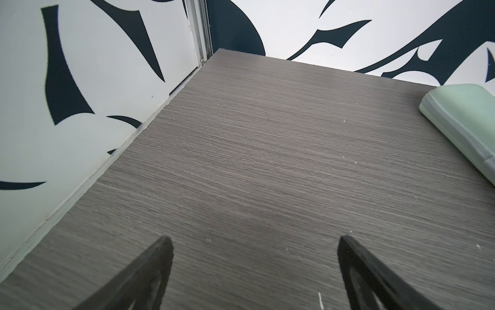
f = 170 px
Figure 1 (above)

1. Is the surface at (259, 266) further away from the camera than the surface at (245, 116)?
No
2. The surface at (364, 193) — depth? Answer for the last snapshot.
About 7.3 in
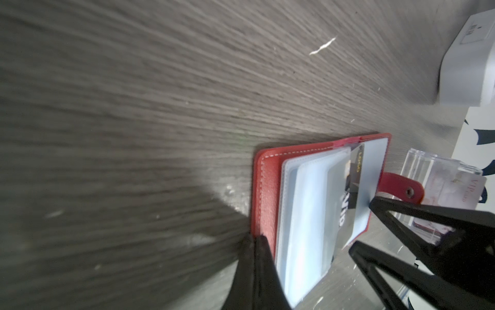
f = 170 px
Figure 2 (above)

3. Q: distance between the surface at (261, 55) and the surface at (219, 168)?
About 1.9 in
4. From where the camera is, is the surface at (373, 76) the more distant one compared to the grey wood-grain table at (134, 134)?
Yes
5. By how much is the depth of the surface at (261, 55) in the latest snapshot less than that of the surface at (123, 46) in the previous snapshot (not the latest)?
7.5 in
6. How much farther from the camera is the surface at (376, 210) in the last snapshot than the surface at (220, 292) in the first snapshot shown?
1.1 in
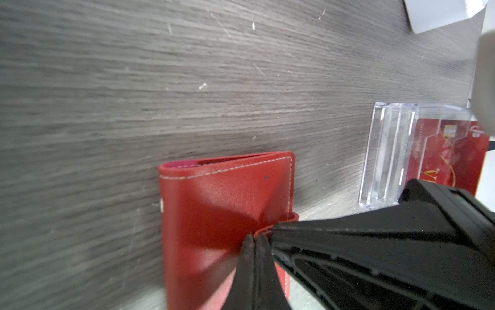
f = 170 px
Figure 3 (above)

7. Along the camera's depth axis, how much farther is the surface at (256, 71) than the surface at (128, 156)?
About 0.9 in
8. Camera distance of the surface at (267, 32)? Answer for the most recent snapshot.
About 3.7 in
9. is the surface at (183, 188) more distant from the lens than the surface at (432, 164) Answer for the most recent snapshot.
No
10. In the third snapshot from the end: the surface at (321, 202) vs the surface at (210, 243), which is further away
The surface at (321, 202)
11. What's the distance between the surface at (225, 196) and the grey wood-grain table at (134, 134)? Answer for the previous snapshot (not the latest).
About 1.7 in
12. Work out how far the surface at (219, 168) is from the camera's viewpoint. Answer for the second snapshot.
About 2.9 in
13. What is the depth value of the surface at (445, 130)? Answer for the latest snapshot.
About 6.5 in
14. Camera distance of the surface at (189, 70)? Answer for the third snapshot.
About 3.0 in
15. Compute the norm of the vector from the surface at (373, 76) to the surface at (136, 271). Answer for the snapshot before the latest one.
About 6.9 in
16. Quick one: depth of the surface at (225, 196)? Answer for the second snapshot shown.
About 3.1 in
